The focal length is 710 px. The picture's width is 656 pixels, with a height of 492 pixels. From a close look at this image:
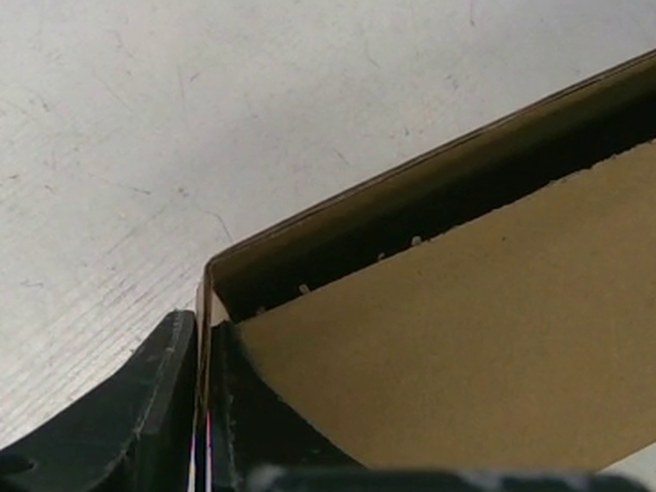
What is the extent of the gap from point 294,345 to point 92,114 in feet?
0.79

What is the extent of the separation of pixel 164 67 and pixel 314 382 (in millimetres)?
251

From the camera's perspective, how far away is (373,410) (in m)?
0.14

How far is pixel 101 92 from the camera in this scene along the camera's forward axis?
0.34 metres

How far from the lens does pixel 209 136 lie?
0.34 m

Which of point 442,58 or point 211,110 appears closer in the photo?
point 211,110

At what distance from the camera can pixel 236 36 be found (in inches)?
14.00

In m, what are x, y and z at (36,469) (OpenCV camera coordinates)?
(-0.029, 0.022, 0.067)

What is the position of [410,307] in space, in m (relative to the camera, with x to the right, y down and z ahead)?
(0.016, 0.012, 0.143)

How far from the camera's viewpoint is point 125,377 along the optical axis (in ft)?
0.34

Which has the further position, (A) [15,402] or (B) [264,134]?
(B) [264,134]

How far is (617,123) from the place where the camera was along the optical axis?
0.18 m

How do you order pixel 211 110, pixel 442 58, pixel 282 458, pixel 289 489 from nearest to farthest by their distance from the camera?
pixel 289 489 < pixel 282 458 < pixel 211 110 < pixel 442 58

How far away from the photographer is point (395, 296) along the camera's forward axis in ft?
0.47

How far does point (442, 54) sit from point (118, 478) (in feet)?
1.12

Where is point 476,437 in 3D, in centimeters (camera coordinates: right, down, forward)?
(2.9, 3.8, 14.5)

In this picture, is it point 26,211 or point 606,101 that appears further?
point 26,211

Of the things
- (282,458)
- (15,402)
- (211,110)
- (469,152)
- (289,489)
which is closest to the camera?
(289,489)

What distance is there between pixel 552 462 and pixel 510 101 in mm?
259

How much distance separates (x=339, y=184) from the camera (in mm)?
351

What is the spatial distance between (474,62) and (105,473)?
345mm

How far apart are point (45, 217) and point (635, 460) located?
298 millimetres

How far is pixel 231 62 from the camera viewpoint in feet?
1.16
